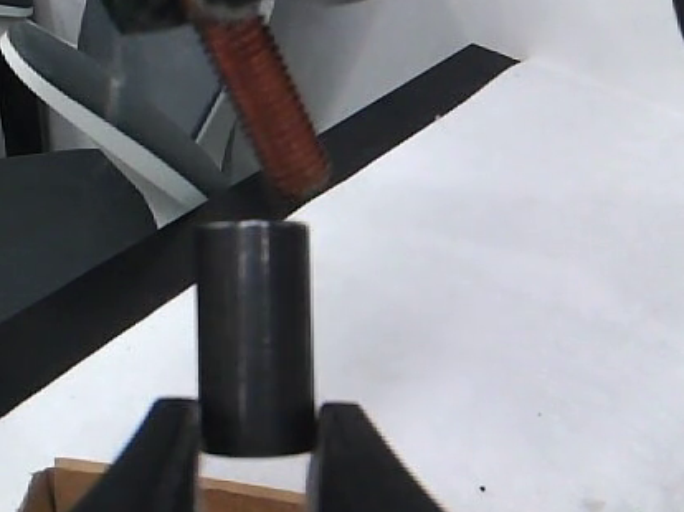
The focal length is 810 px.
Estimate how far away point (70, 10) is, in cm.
121.1
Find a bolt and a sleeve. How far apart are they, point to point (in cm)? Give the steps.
Bolt: at (265, 104), depth ≈ 10.7 cm
Sleeve: at (253, 327), depth ≈ 11.5 cm
Difference in the image plane ≈ 3.0 cm
Depth difference = 11.5 − 10.7 = 0.8 cm
Total distance = √(difference in the image plane² + depth difference²) = √(3.0² + 0.8²) = 3.1 cm
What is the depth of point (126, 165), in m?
0.577
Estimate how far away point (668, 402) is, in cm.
46.3
